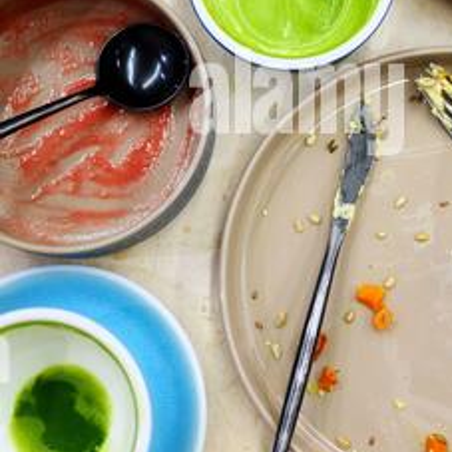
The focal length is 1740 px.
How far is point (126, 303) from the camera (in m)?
0.918
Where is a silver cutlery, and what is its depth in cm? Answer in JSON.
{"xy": [323, 285], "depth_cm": 91.5}
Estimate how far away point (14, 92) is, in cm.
93.6
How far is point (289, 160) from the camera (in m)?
0.943
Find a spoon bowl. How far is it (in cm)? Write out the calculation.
Position in the image: (142, 68)
Edge pixels: (96, 88), (188, 50)
Apparent size = √((188 - 96)² + (88 - 50)²) = 100 px
Physical size ≈ 5.2 cm
Distance = focal length · physical size / apparent size = 1740 · 5.2 / 100 = 90.5 cm
